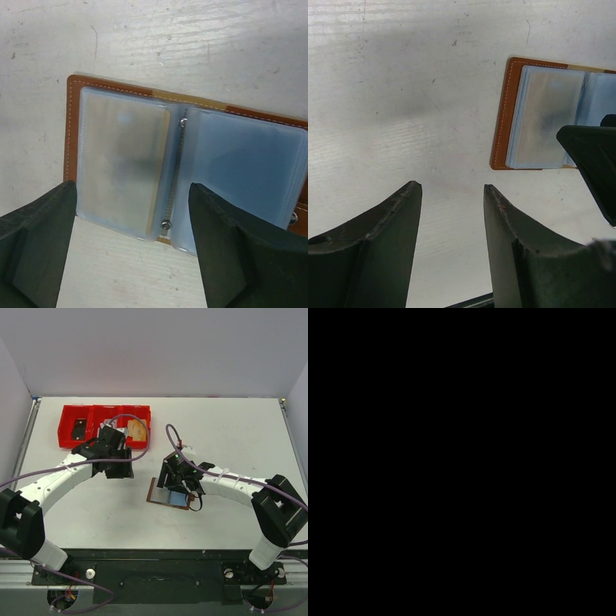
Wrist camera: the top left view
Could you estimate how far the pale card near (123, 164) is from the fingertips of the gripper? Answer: 1.2 in
